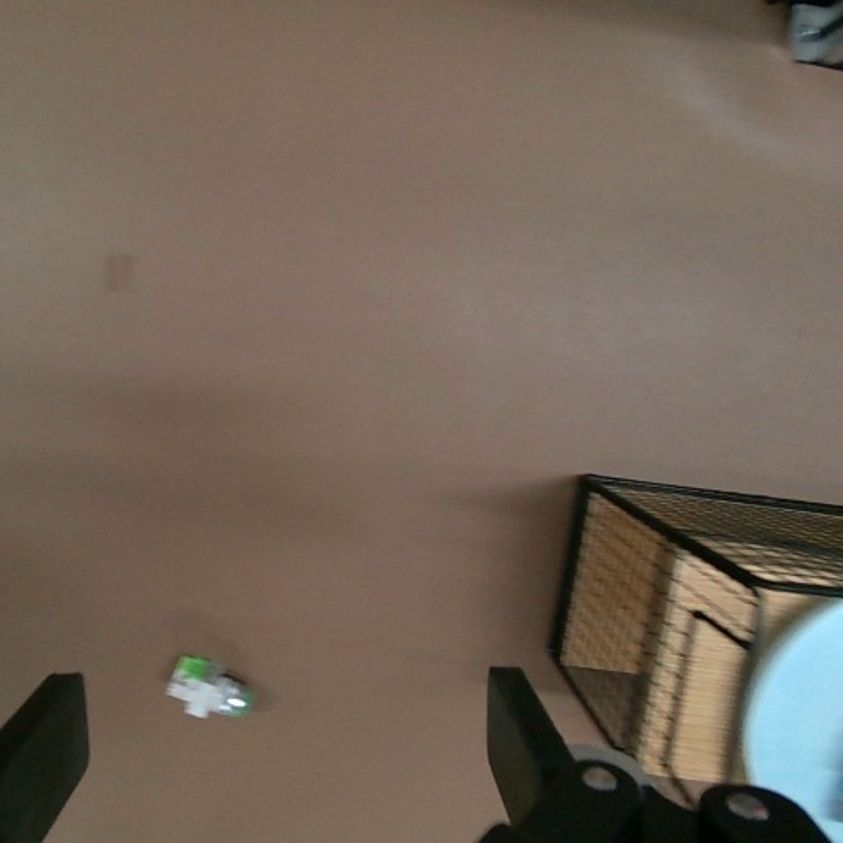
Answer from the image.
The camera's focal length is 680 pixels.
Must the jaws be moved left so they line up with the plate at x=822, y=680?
no
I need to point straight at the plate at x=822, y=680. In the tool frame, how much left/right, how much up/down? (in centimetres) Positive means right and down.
(30.0, 10.8)
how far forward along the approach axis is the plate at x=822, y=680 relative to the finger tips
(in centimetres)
22.9
